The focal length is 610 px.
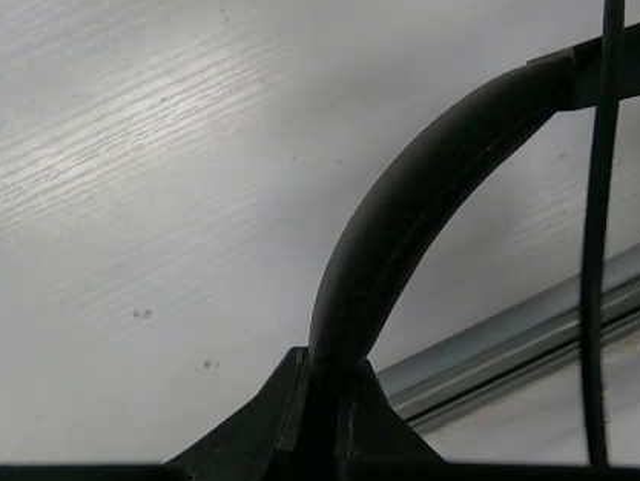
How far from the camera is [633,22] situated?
282 millimetres

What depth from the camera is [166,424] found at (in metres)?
0.310

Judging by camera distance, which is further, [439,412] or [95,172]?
[439,412]

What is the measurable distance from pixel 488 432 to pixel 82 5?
0.284m

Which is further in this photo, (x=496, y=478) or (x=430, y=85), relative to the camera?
(x=430, y=85)

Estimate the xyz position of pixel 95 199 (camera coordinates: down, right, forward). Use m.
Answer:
(-0.018, -0.102, 0.284)

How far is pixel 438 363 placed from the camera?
313 mm

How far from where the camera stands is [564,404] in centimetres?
31.7

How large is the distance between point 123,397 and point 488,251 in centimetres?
19.9

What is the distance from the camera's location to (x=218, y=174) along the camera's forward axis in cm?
28.5

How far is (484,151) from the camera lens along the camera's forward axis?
0.104 m

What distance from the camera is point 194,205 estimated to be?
0.287m

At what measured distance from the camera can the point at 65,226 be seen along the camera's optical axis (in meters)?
0.286

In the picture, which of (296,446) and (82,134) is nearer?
(296,446)

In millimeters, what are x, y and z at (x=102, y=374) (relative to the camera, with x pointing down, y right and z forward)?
(67, -109, 302)

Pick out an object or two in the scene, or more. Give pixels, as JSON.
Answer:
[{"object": "long thin black cable", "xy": [600, 231]}]

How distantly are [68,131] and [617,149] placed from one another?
259mm

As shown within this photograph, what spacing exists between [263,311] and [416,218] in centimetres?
20.3
